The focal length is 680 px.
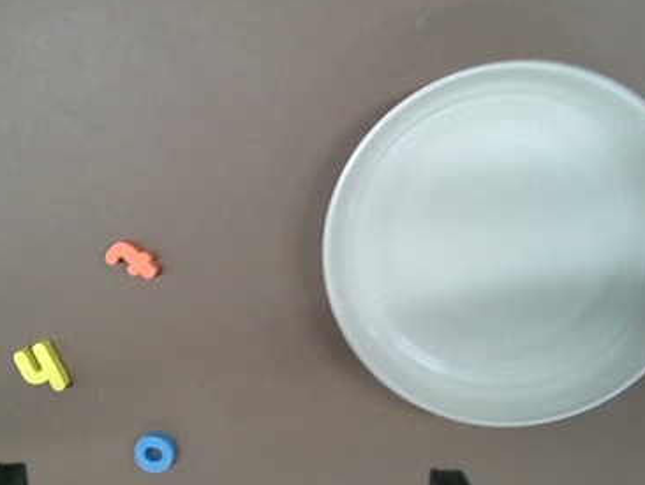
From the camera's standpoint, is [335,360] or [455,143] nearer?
[455,143]

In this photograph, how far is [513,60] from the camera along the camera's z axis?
1.220 feet

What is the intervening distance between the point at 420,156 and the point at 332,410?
16.3 cm

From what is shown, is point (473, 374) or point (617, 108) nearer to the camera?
point (617, 108)

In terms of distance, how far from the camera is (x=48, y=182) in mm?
397

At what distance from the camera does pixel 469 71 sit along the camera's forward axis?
13.71 inches

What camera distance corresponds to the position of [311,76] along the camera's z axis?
37.8 cm

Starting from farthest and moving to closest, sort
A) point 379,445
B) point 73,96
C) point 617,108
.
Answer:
1. point 379,445
2. point 73,96
3. point 617,108

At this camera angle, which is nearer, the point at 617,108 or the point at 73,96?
the point at 617,108

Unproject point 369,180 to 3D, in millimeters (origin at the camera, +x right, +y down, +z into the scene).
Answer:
(25, -34, 376)

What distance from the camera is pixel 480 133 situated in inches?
14.78

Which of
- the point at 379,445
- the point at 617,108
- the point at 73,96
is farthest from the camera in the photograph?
the point at 379,445

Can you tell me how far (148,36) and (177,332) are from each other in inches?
6.90

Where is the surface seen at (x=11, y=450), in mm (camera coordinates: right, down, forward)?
(-205, 137, 437)

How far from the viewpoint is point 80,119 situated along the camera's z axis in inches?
15.28

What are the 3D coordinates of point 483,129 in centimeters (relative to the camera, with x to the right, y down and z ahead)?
(8.7, -6.1, 37.5)

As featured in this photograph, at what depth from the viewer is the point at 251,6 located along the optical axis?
37.1cm

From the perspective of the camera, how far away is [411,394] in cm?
38.9

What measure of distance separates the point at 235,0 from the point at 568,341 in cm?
26.9

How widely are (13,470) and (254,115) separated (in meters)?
0.27

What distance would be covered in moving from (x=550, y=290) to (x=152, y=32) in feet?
0.88

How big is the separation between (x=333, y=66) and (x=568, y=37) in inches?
4.92

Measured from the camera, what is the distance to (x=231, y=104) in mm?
383
